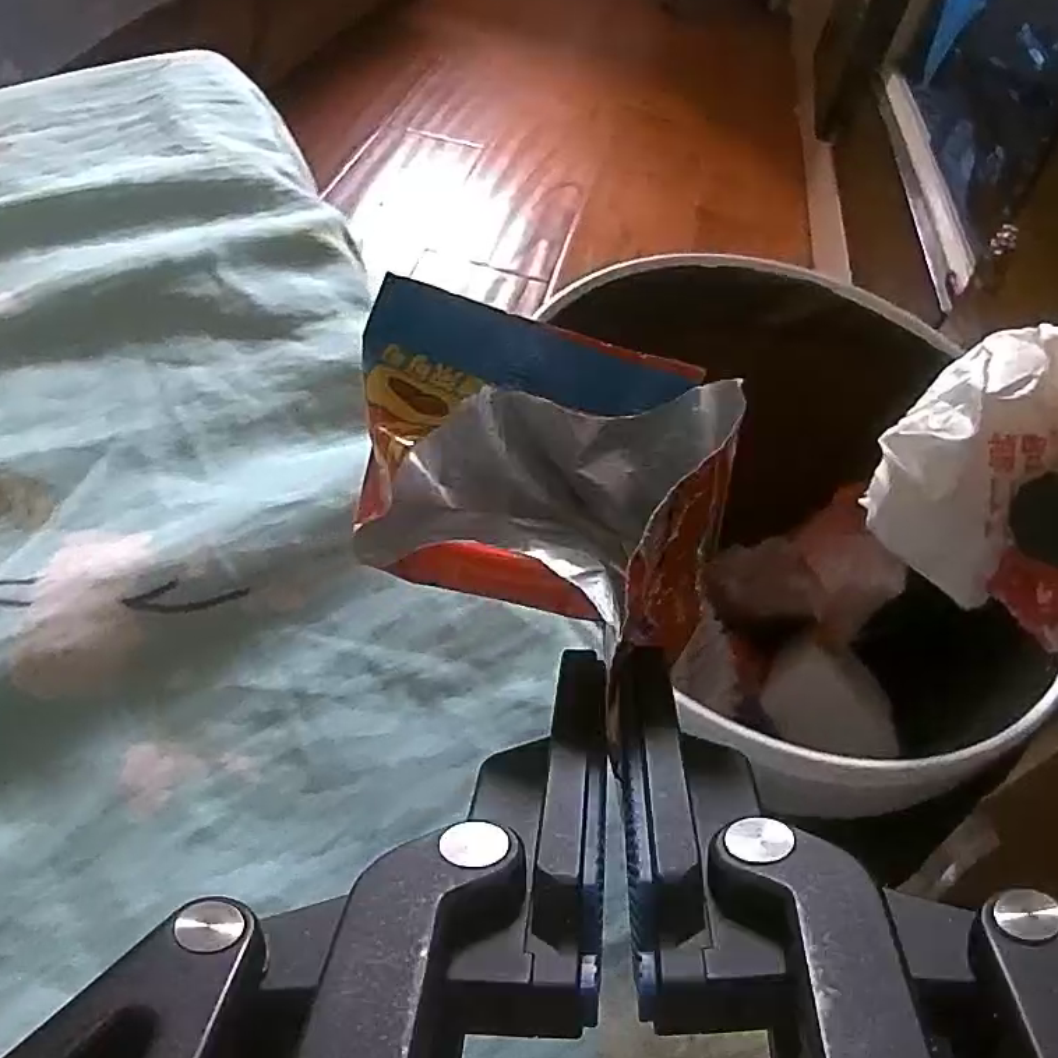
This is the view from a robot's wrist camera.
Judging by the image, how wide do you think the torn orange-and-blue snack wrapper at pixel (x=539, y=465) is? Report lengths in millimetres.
Looks like 51 millimetres.
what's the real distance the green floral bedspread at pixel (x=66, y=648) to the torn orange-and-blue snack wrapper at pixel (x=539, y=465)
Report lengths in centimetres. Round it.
Roughly 10 centimetres in a straight line.
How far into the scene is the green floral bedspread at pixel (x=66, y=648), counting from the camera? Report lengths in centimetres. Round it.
About 14 centimetres from the camera.
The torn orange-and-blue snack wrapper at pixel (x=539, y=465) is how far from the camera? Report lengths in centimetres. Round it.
Its depth is about 12 centimetres.
